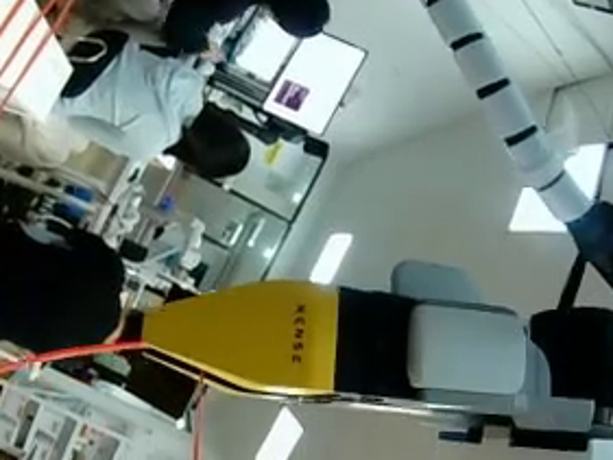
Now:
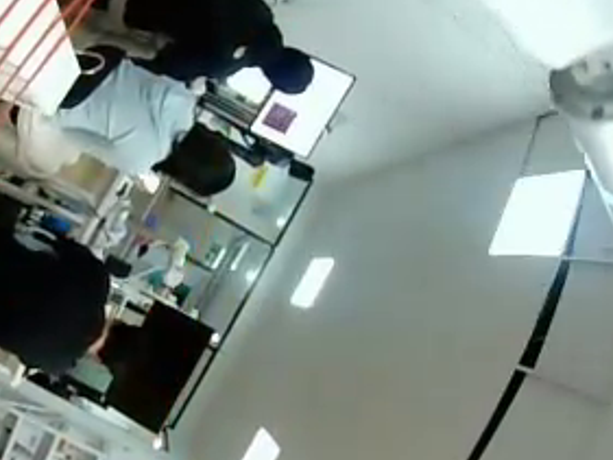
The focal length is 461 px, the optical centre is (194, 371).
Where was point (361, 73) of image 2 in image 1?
[372, 46]
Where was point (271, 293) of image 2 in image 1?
[290, 269]
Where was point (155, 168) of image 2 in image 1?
[167, 153]
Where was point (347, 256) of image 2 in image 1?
[365, 230]
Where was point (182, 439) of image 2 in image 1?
[204, 419]
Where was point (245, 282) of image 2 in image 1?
[263, 258]
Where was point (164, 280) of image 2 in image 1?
[181, 262]
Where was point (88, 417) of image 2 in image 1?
[110, 401]
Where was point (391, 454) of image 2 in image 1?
[415, 434]
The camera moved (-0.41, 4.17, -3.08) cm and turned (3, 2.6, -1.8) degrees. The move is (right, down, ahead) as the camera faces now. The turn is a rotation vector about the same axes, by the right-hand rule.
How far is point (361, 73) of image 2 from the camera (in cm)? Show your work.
Match in image 1: (372, 46)
Lens distortion: too large to triangulate
Estimated depth ≈ 293.0 cm
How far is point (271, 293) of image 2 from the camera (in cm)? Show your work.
Match in image 1: (290, 269)
Lens distortion: small
Corrected for the turn = (290, 269) rotated by (-3, -2.6, 1.8) degrees = (270, 297)
Disparity in y = 297 − 293 = 4 px, too small to triangulate
Estimated depth ≈ 611.5 cm
